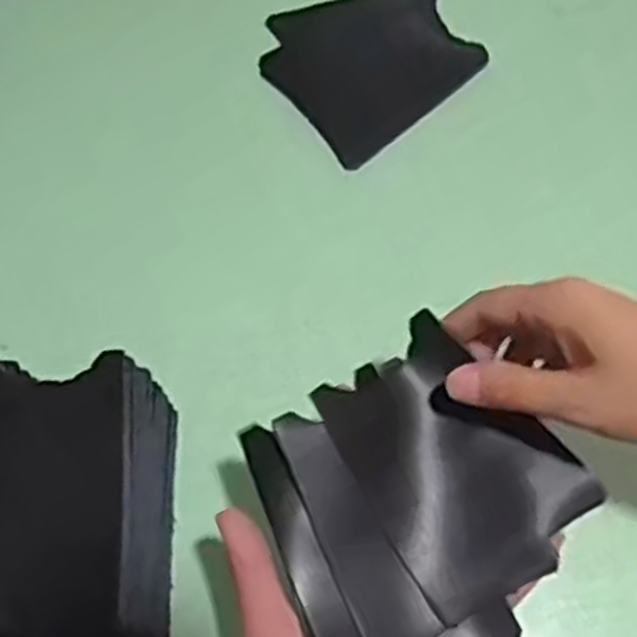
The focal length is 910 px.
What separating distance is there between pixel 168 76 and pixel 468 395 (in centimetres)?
30.8

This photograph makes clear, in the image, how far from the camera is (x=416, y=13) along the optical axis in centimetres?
60.2

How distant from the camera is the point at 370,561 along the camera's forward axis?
39.5 cm

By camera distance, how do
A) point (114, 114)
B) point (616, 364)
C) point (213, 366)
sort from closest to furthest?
point (616, 364)
point (213, 366)
point (114, 114)

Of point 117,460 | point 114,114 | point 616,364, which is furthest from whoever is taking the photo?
point 114,114

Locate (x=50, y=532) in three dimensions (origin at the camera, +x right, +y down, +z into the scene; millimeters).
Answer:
(-112, 90, 381)

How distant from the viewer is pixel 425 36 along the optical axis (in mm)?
592

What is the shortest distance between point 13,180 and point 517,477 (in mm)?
344

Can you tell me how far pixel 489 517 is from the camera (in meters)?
0.395

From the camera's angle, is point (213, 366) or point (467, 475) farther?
point (213, 366)

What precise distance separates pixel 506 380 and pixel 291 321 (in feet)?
0.550

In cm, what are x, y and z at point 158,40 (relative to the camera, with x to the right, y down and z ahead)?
(-10.0, -17.3, 58.7)

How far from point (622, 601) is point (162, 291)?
0.300m

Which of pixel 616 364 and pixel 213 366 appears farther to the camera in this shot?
pixel 213 366

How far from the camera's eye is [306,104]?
1.865 ft

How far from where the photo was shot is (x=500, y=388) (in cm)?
37.8

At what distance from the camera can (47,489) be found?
0.387 m

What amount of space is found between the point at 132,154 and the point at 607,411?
13.22 inches

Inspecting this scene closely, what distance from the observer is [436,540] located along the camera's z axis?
39.4 cm

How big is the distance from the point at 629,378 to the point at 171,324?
26.3 centimetres

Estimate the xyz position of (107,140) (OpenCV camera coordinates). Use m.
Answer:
(-0.127, -0.107, 0.564)

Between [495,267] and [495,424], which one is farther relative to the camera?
[495,267]

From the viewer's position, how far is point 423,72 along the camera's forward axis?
579 millimetres
